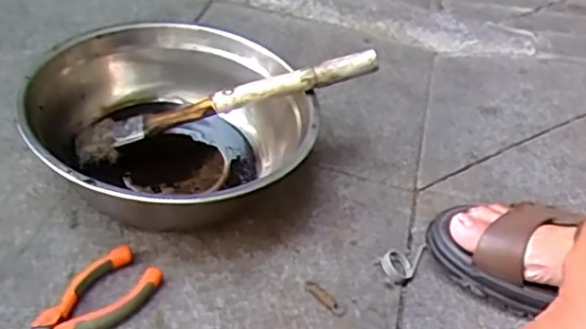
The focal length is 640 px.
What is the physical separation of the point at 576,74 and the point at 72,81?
1.945 ft

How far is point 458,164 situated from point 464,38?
0.238 m

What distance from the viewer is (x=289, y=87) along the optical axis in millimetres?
578

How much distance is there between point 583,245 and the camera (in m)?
0.308

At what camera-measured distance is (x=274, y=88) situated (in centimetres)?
57.6

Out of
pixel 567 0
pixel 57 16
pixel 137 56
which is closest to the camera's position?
pixel 137 56

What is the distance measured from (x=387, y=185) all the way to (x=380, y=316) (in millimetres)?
155

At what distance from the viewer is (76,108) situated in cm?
60.5

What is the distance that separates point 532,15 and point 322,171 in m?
0.471

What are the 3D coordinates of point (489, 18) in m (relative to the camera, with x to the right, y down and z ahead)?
(0.274, -0.204, 0.893)

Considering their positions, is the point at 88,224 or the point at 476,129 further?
the point at 476,129

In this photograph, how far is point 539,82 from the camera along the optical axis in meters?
0.786

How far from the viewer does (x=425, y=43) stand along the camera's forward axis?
0.827m

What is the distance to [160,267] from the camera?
0.515m

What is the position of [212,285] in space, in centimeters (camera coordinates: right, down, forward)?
(-6.4, 9.6, 51.0)

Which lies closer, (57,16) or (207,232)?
(207,232)

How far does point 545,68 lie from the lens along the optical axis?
0.812 meters

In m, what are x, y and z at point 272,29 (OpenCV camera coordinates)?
(-0.026, -0.170, 0.810)

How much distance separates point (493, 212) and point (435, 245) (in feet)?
0.195

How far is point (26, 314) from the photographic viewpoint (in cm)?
46.7

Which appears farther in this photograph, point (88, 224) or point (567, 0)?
point (567, 0)

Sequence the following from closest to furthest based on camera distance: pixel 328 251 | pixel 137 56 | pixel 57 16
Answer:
pixel 328 251
pixel 137 56
pixel 57 16

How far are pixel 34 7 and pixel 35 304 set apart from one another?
1.369 ft
